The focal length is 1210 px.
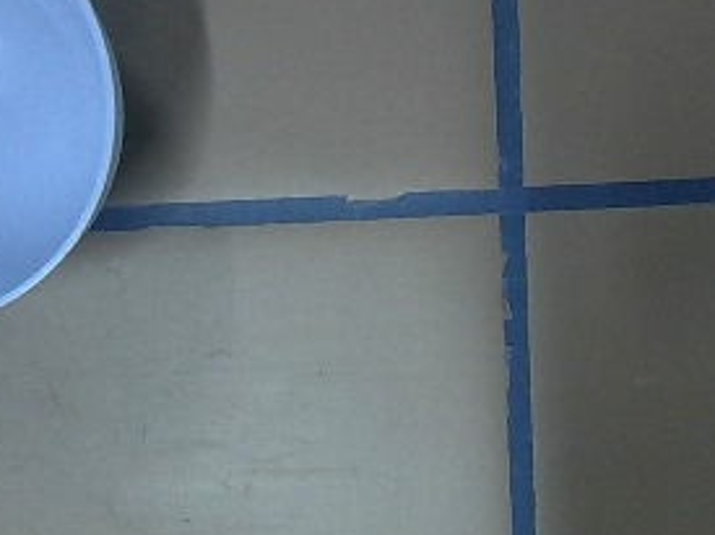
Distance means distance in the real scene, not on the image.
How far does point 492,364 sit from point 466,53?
0.120m

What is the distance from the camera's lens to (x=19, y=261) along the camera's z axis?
0.442 metres

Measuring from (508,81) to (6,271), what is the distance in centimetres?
19.7

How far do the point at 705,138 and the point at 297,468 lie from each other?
0.679ft

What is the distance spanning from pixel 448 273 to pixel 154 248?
0.115m

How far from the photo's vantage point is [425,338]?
478 millimetres

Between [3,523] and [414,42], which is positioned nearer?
[414,42]

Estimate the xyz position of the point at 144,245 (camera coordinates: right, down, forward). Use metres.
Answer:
(-0.083, -0.008, 0.486)

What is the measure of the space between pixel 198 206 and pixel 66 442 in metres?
0.111

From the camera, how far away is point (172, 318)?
0.487m

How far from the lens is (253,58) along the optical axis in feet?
1.562

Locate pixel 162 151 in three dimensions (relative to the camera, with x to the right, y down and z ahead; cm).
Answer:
(-7.4, -4.4, 48.2)

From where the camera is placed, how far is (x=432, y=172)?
18.62 inches

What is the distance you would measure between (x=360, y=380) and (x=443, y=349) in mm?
36

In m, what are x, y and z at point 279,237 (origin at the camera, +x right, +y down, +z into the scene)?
(-0.030, -0.011, 0.481)

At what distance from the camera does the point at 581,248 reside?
469 mm

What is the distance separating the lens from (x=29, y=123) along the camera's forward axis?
0.472m

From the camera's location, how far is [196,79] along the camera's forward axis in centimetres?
47.9

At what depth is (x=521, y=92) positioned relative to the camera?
46.7 centimetres
